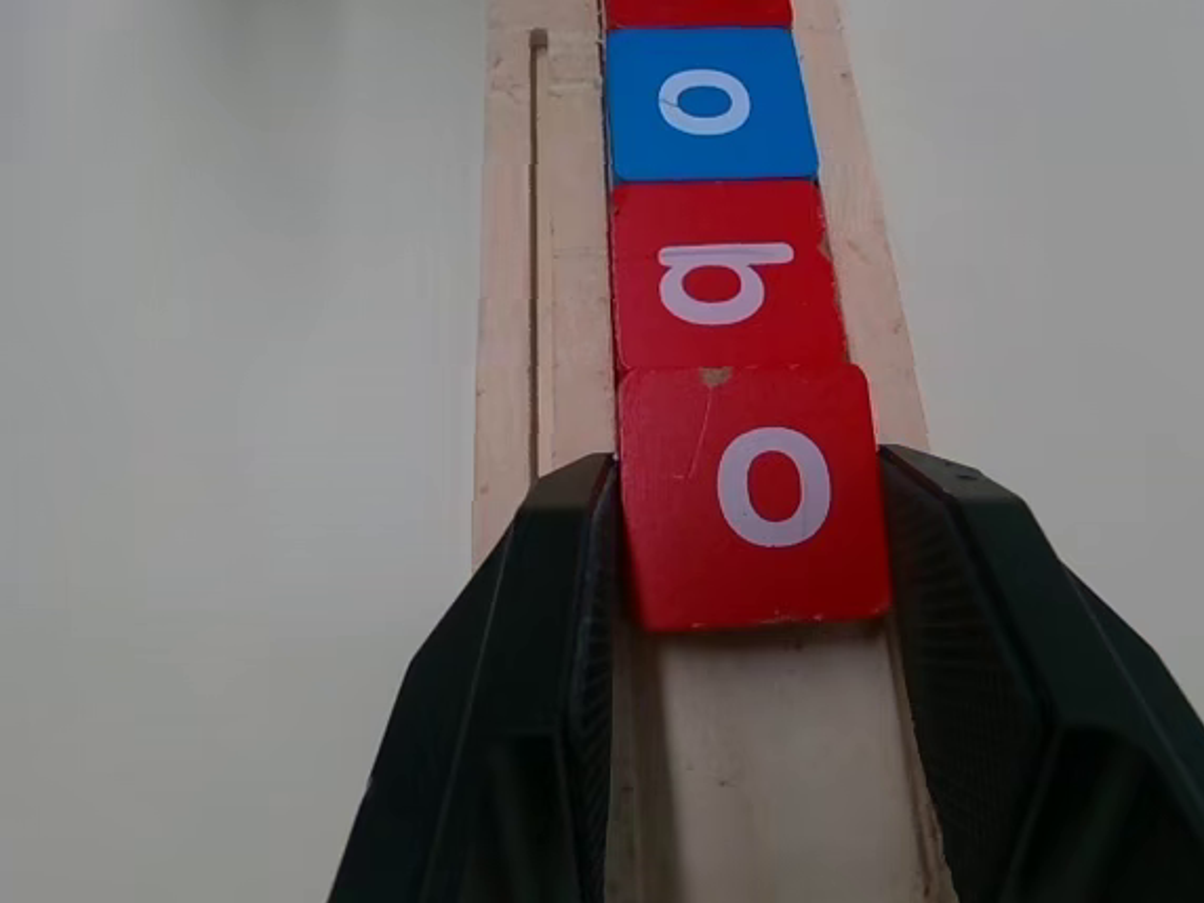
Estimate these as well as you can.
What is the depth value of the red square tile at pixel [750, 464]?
9.2 cm
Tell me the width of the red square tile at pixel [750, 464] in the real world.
2.8 cm
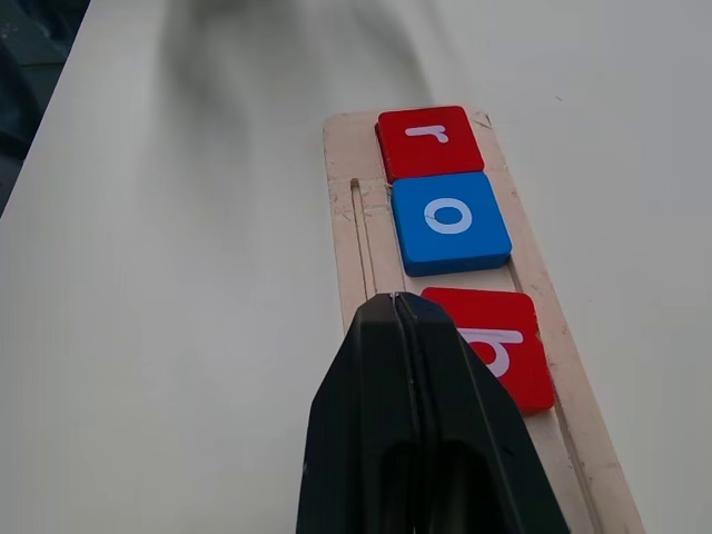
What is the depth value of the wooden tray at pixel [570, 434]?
10.8 cm
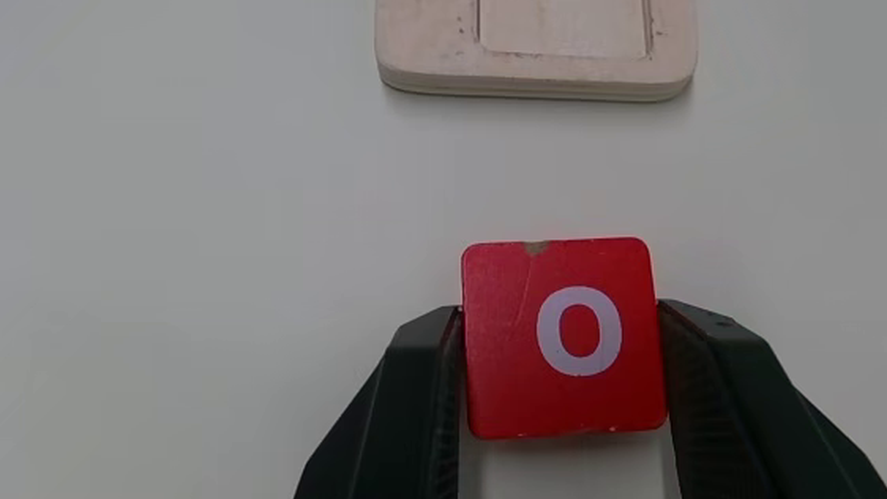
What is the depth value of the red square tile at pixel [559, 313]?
9.2 cm
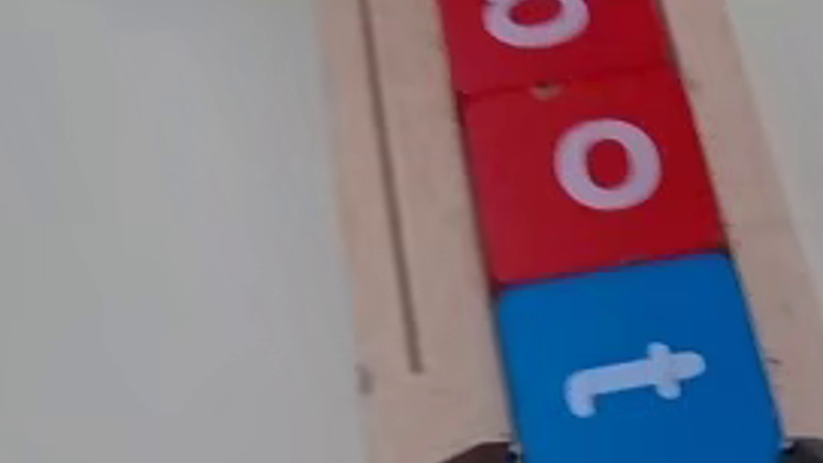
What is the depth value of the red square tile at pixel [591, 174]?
16.2 cm
